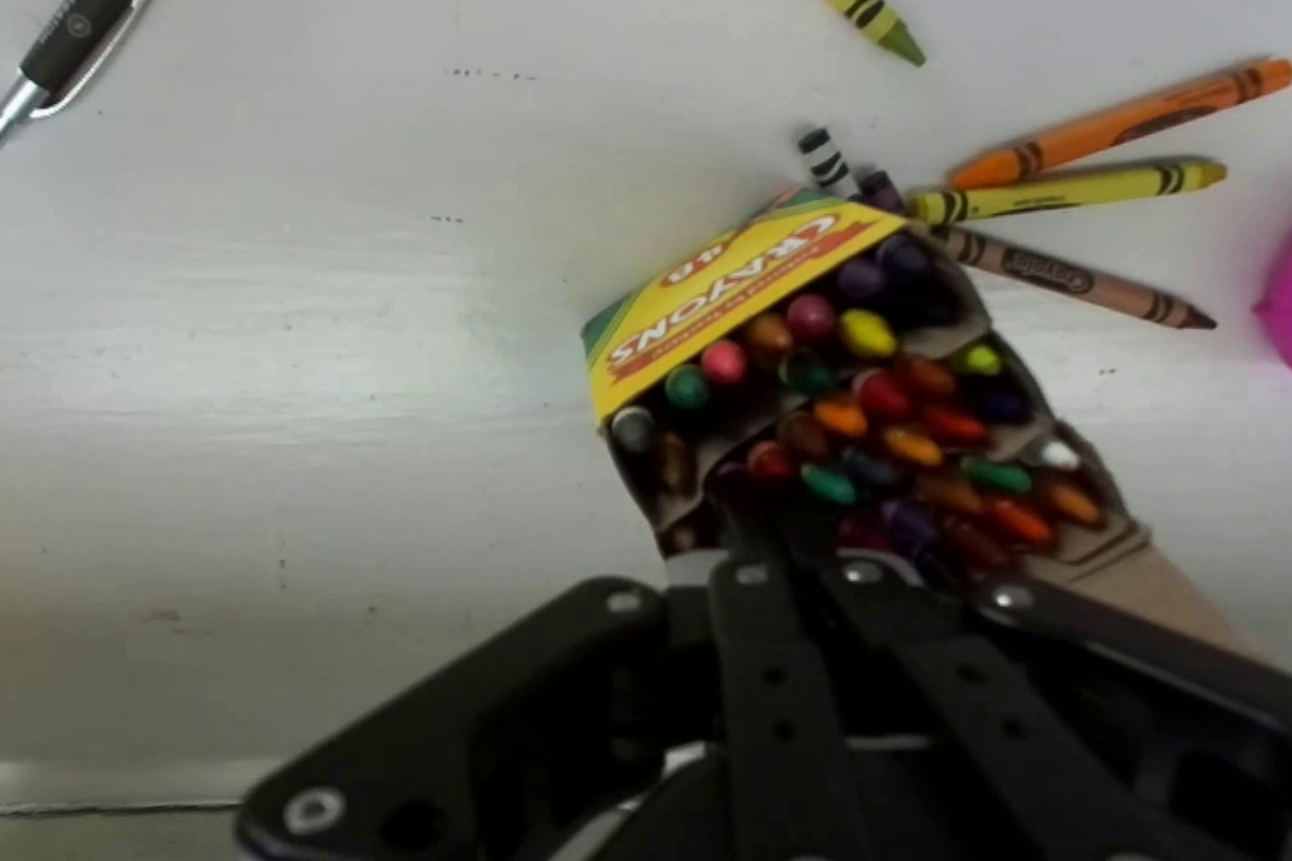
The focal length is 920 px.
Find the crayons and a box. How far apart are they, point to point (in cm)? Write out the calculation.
Crayons: at (1076, 192), depth: about 25.1 cm
Box: at (738, 298), depth: about 19.2 cm
Difference in the image plane: about 10.8 cm
Depth difference = 25.1 - 19.2 = 5.9 cm
Total distance = sqrt(difference in the image plane^2 + depth difference^2) = sqrt(10.8^2 + 5.9^2) = 12.3 cm
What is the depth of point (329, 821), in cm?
8.4
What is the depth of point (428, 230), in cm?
25.4
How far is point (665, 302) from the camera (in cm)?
22.7
